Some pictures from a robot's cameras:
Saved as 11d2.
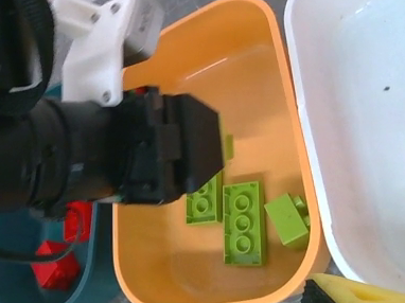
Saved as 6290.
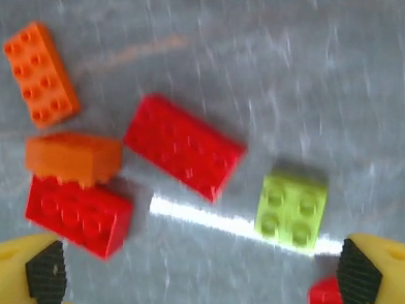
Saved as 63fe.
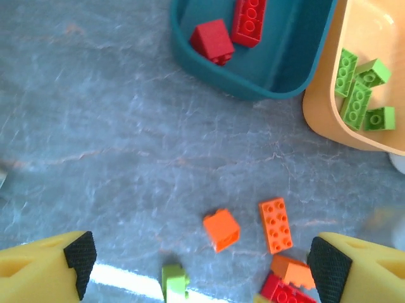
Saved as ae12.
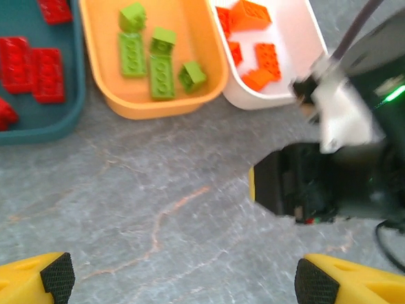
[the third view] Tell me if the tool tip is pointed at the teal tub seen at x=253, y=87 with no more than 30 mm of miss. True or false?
false
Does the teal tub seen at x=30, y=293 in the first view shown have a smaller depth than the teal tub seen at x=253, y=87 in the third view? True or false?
false
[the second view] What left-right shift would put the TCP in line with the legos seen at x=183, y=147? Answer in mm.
left 9 mm
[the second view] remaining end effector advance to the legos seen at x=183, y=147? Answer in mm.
117 mm
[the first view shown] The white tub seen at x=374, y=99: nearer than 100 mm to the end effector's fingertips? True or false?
false
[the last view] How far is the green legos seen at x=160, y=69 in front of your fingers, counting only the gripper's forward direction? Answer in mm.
330 mm
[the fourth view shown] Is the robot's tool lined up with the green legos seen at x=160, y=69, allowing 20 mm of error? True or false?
false
